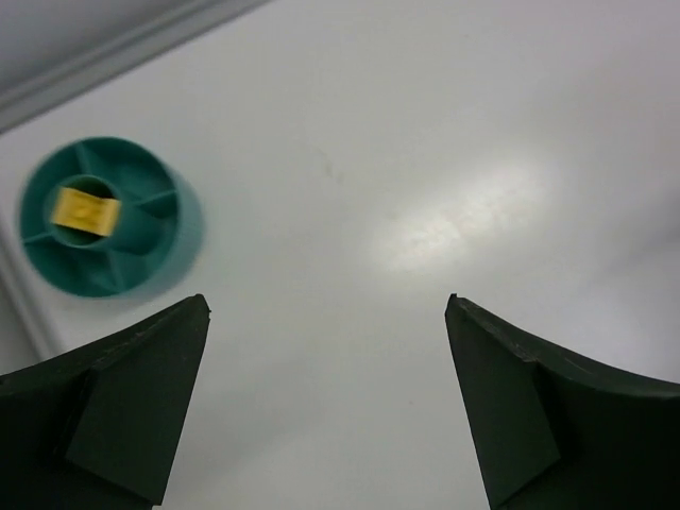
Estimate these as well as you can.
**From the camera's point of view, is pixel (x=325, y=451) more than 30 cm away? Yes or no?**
Yes.

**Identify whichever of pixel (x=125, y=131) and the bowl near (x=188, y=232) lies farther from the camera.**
Pixel (x=125, y=131).

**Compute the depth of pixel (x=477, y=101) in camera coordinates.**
48.8 cm.

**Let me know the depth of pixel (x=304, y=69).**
48.9 cm.

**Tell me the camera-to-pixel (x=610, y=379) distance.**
7.3 cm.

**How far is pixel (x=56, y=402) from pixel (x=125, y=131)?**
48.4 cm.

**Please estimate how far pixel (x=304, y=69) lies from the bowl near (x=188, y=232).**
24.1 cm.

